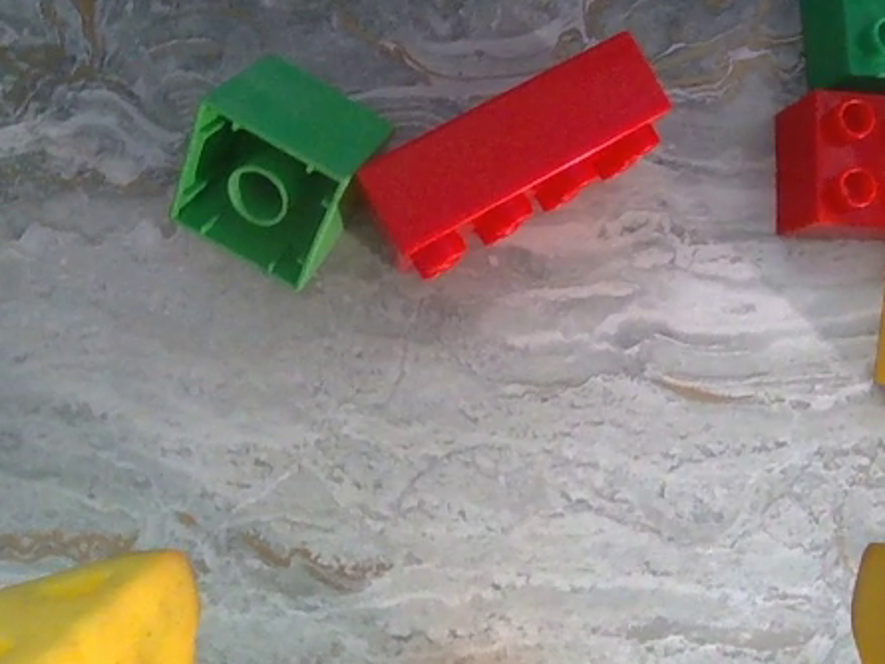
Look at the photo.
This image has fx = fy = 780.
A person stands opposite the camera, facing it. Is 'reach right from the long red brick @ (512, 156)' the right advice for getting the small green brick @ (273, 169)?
yes

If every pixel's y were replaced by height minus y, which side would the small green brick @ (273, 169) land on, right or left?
left

